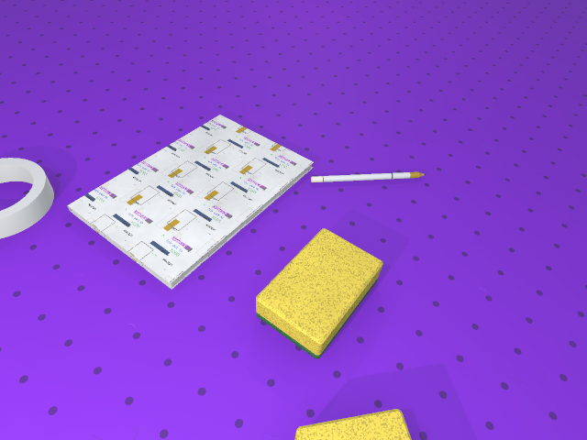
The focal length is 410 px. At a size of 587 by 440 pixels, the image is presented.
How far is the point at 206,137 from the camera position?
0.524 metres

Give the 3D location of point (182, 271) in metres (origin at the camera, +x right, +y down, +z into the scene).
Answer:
(-0.102, 0.048, 0.383)

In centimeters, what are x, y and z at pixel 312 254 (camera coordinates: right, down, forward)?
(1.7, 3.2, 38.0)

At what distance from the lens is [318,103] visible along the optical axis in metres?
0.614

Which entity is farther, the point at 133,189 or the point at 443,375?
the point at 133,189

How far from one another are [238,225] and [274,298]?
0.108 metres

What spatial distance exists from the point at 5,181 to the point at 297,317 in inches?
14.54

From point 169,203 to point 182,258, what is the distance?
3.06 inches

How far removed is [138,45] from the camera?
2.317 ft

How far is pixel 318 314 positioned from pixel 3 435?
0.790 feet

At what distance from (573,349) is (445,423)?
0.474 feet

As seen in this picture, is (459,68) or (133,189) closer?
(133,189)

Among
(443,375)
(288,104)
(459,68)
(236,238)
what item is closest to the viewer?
(443,375)

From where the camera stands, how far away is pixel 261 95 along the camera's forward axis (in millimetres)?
619

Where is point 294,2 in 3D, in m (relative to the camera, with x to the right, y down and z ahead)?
(0.003, -0.465, 0.884)

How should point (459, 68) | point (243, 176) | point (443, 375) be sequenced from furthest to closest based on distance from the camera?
point (459, 68)
point (243, 176)
point (443, 375)

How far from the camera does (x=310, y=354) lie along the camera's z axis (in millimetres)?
342

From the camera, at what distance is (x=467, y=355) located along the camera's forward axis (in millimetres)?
353

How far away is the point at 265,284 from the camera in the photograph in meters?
0.390

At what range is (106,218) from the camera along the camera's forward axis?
42.2cm

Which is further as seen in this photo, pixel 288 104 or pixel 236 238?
pixel 288 104

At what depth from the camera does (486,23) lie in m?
0.867

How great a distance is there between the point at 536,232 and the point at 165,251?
396 millimetres
